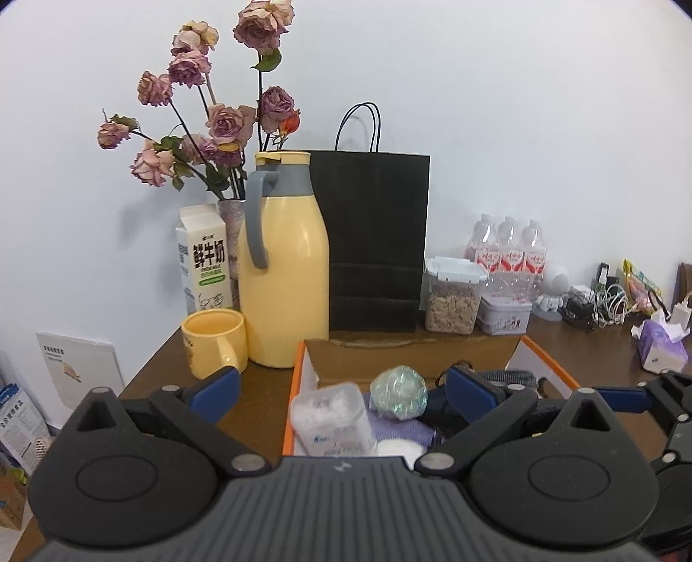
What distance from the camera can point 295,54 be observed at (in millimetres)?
545

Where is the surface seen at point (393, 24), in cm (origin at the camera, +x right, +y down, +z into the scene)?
(10.8, -56.9, 51.6)

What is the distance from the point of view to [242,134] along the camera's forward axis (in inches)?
16.89

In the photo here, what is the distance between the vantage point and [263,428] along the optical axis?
1.150 ft

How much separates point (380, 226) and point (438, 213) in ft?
0.58

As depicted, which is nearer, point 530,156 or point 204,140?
point 204,140

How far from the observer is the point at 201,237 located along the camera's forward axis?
1.624 ft

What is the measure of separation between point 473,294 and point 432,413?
308 millimetres

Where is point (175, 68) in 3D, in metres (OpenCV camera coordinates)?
(-0.229, -0.301, 0.320)

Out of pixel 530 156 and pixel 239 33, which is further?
pixel 530 156

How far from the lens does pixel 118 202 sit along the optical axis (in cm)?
64.3

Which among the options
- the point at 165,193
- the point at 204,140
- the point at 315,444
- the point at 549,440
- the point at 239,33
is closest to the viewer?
the point at 549,440

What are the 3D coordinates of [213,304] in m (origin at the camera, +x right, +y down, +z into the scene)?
(-0.230, 0.028, 0.538)

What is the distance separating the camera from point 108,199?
63.9 cm

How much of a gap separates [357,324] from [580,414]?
0.54 meters

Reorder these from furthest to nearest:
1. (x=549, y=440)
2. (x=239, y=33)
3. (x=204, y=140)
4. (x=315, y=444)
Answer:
(x=204, y=140) > (x=239, y=33) > (x=315, y=444) > (x=549, y=440)

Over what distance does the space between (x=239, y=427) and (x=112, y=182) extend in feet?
2.25

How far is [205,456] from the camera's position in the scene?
0.200 ft

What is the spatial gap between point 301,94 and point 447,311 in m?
0.53

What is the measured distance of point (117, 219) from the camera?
65.6cm

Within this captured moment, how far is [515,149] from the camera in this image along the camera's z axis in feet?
1.98

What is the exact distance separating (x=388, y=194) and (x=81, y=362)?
1.05 meters

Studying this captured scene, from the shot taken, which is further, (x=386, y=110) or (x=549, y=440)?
(x=386, y=110)
